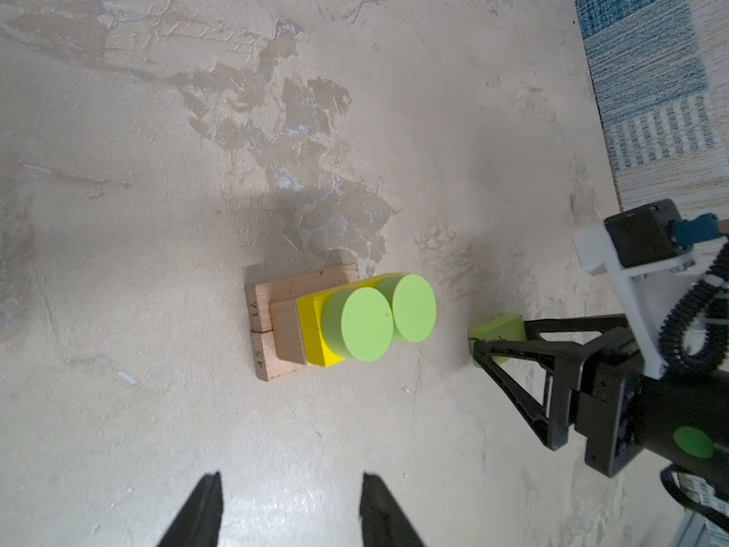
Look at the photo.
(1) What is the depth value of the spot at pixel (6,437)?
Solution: 5.1 inches
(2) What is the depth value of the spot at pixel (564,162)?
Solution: 19.6 inches
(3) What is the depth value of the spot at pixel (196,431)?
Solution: 7.1 inches
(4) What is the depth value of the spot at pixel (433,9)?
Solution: 14.0 inches
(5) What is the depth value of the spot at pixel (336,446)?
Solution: 9.4 inches
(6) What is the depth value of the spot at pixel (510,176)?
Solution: 16.2 inches
